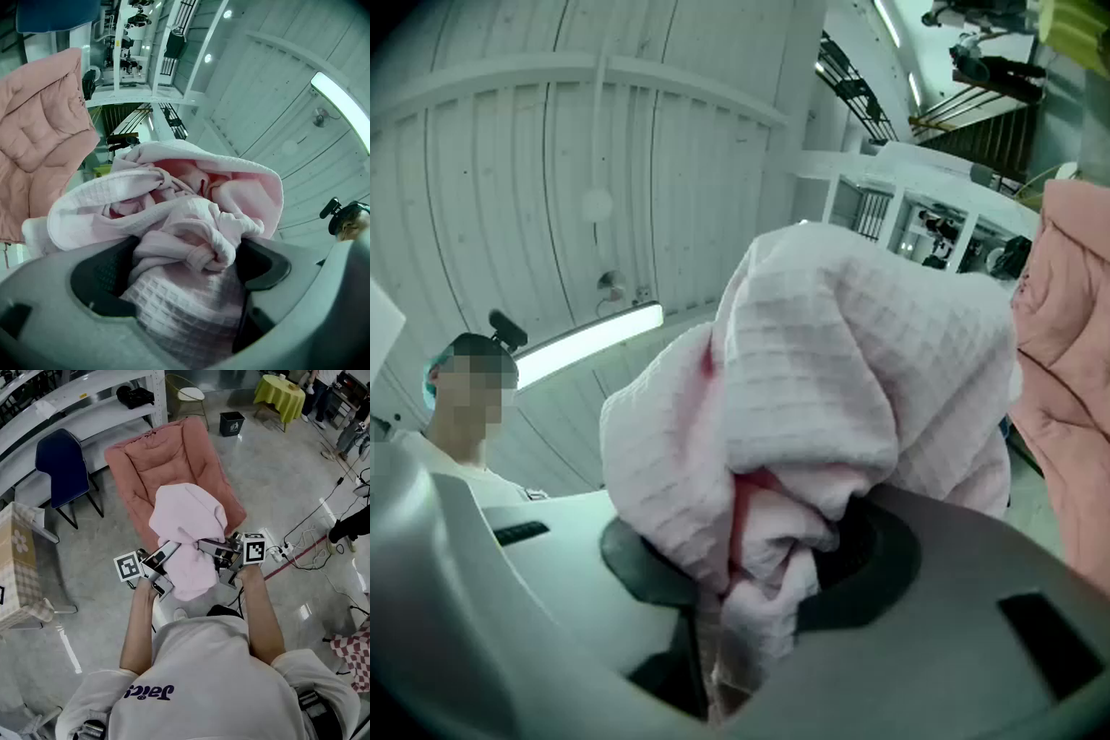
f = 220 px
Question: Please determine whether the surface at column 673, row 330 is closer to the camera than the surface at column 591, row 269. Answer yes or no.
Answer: No.

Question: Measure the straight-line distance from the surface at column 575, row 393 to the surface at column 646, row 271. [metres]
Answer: 1.29m.

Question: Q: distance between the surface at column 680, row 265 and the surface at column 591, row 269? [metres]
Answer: 0.77m.

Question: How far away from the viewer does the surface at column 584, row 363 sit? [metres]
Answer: 1.75m.

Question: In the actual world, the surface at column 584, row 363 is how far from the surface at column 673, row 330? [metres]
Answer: 0.86m.

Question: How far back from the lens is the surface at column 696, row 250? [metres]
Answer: 1.89m.

